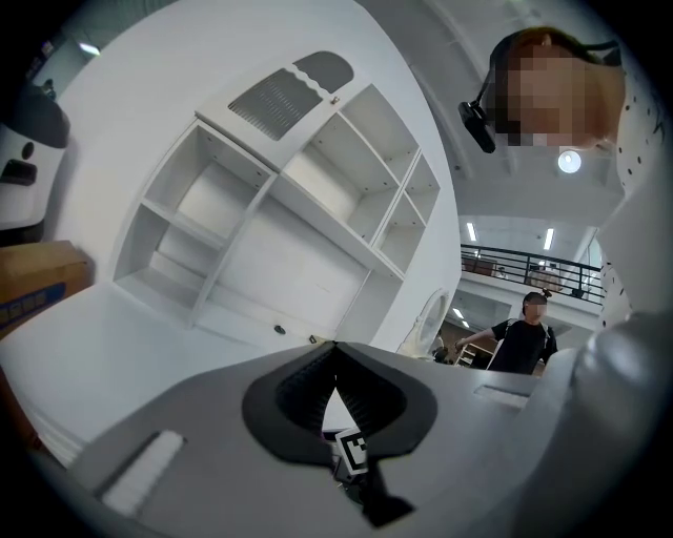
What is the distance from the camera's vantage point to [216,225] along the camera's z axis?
0.500 meters

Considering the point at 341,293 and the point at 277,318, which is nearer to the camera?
the point at 277,318

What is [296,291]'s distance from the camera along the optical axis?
0.725 m

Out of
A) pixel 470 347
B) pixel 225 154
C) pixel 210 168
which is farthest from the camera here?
pixel 470 347

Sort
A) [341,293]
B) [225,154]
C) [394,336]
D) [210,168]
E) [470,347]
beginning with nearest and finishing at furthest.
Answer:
[225,154]
[210,168]
[341,293]
[394,336]
[470,347]

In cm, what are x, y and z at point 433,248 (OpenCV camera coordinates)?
(88.8, -14.8, 130.2)

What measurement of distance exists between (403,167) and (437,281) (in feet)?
4.239

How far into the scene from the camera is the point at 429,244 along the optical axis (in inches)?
48.92

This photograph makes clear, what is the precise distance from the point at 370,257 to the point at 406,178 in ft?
1.309

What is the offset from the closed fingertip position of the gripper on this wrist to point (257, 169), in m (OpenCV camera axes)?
(-0.224, -0.315, 0.262)

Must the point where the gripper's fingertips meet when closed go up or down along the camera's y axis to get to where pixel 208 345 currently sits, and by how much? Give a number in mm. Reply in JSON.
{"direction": "down", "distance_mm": 162}

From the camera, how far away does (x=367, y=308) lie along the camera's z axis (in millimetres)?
815

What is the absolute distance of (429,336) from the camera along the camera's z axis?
5.610ft

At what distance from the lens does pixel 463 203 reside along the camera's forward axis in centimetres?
398.9

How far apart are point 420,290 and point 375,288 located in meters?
0.711

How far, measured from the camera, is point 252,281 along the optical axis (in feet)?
2.028

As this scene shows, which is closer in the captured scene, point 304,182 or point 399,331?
point 304,182

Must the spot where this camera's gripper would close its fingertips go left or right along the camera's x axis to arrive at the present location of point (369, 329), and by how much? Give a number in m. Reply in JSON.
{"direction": "right", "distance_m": 0.159}

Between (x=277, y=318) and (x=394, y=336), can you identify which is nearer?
(x=277, y=318)

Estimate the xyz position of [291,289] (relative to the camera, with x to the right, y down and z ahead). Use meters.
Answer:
(-0.203, 0.115, 0.714)

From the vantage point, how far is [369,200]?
73.9 centimetres

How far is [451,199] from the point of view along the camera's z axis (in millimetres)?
1414

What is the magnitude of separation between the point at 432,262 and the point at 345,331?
1050mm

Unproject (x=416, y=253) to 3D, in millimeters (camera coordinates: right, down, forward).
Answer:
(409, -56, 748)

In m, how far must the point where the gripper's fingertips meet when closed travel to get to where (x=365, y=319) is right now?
0.730

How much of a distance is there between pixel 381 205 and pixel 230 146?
57.4 centimetres

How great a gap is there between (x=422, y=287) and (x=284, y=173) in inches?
54.08
